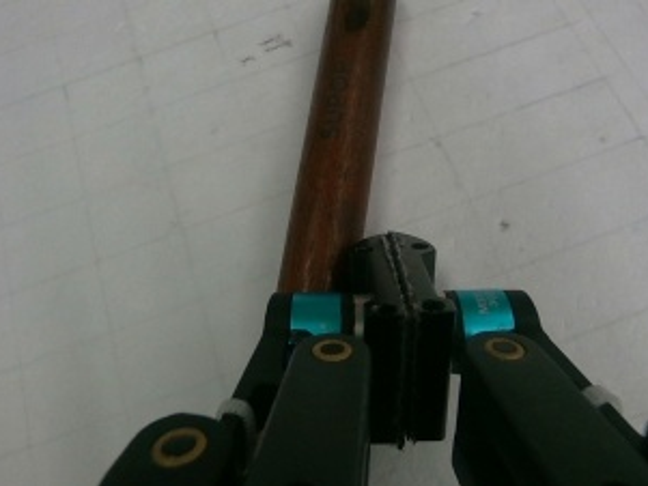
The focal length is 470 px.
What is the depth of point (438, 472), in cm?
9.9
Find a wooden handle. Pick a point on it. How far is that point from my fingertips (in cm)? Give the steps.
Where the fingertips would meet: at (376, 284), depth: about 11.2 cm
Wooden handle: at (336, 151), depth: about 9.4 cm
Ahead = object depth - fingertip depth = 9.4 - 11.2 = -1.8 cm
Right of the fingertips: about -0.9 cm
Down from the fingertips: about -2.8 cm
Straight-line distance = sqrt(ahead^2 + right^2 + down^2) = sqrt((-1.8)^2 + (-0.9)^2 + (-2.8)^2) = 3.4 cm
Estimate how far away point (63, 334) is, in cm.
11.6
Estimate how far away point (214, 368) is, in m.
0.110
